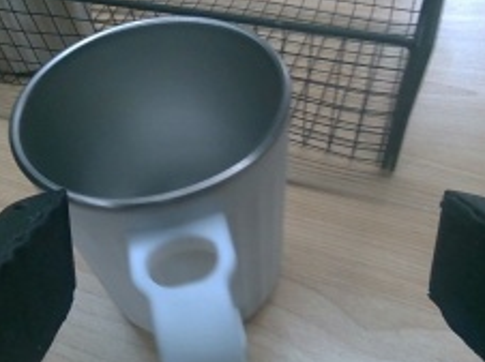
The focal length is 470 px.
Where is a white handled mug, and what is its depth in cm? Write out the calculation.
Location: (151, 116)
Opposite edges: (98, 35), (269, 294)
Span in the image = sqrt((269 - 98)**2 + (294 - 35)**2) = 310 px
Real span ~ 12.1 cm
Depth = focal length * real span / span in the image = 470 * 12.1 / 310 = 18.3 cm
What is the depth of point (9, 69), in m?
0.329
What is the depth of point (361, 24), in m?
0.326
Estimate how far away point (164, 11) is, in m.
0.219
